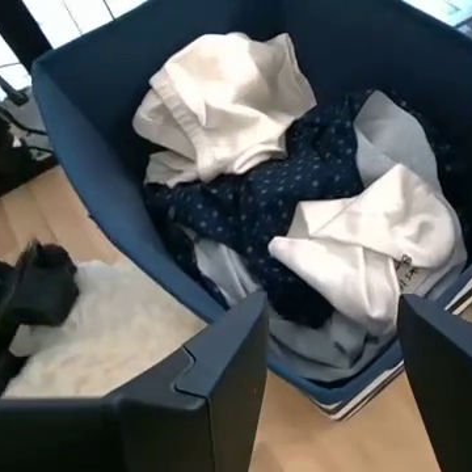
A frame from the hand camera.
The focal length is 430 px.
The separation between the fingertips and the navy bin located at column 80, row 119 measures 0.363 metres.
